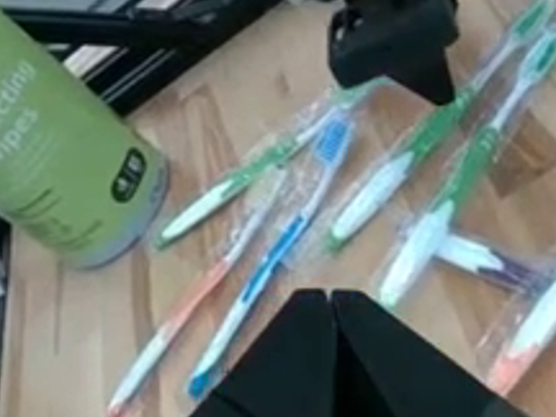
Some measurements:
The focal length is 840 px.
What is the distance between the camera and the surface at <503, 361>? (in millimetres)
Depth: 359 millimetres.
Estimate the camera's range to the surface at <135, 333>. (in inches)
The camera is 21.0 inches from the surface at <135, 333>.
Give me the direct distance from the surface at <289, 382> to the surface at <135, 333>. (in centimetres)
It comes to 46.9 centimetres.
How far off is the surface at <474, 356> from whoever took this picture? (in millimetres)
The depth is 381 millimetres.
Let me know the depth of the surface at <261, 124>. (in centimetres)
Depth: 57.4 centimetres.
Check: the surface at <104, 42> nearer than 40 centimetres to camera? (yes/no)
No
